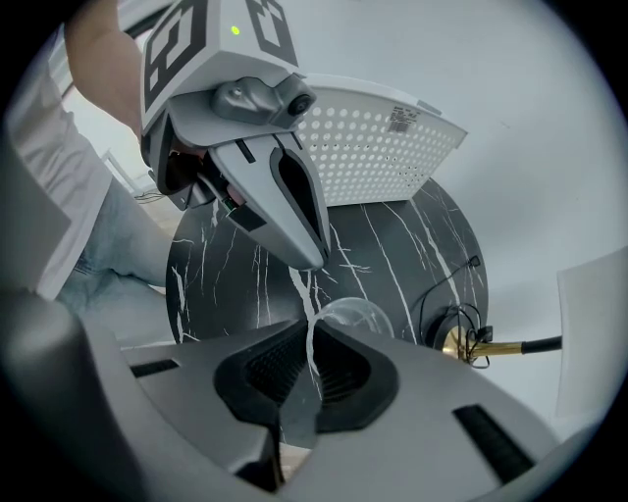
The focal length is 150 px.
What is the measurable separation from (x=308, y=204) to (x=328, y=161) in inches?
4.93

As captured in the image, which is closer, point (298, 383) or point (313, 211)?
point (313, 211)

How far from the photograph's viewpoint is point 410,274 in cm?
25.3

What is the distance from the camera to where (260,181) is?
70mm

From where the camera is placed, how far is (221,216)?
0.916ft

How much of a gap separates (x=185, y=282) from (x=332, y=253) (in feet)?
0.89

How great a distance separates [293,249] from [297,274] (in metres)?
0.16

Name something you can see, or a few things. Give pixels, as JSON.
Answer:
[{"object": "glass", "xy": [355, 319]}]

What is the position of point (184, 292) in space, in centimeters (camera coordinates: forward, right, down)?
(20.8, -23.1, 7.7)

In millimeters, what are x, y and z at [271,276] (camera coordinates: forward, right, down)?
(236, -72, 45)

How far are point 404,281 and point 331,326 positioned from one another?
213 mm

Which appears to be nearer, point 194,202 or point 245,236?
point 194,202

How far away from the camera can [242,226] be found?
83 mm

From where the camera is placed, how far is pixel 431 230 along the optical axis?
30.3cm

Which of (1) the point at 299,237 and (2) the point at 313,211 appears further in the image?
(2) the point at 313,211

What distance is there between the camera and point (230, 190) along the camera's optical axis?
71mm

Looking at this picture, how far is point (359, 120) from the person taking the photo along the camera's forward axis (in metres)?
0.14

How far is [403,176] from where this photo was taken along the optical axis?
25.2 cm
